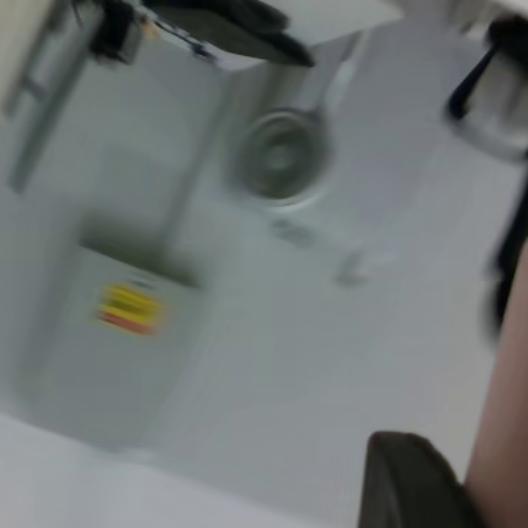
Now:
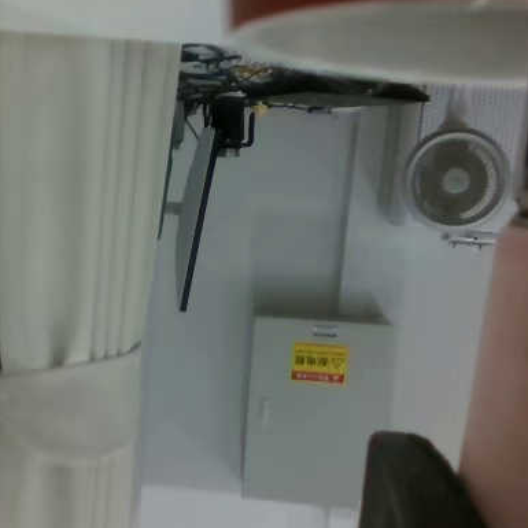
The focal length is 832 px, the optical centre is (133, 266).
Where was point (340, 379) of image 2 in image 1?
[145, 330]
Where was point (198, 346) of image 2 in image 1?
[15, 255]
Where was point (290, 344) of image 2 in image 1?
[107, 284]
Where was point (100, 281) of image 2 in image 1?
out of view
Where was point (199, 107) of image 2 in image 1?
[92, 4]
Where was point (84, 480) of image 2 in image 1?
out of view
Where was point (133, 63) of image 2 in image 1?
out of view
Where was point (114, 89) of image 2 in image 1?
out of view
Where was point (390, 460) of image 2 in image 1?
on the gripper
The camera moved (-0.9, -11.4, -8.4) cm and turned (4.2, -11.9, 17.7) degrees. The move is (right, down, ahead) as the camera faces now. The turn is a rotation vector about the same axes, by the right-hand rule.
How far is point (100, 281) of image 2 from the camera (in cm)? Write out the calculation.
In image 1: out of view, so can't triangulate
Depth by eye ≈ 94.4 cm
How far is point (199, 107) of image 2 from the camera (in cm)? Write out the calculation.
In image 1: (92, 4)
Lens distortion: small
Corrected for the turn = (92, 4) rotated by (-4.2, 11.9, -17.7) degrees = (195, 66)
Parallax in y = 66 - 107 = -41 px
Pixels from centre = 66 - 266 = -200 px
Depth = (focal length · move down - pixels from centre · move ahead) / parallax = (832 · (-11.4) - (-200) · (-8.4)) / (-41) = (-9484.8 - 1680) / (-41) = -11164.8 / (-41) = 272.3 cm
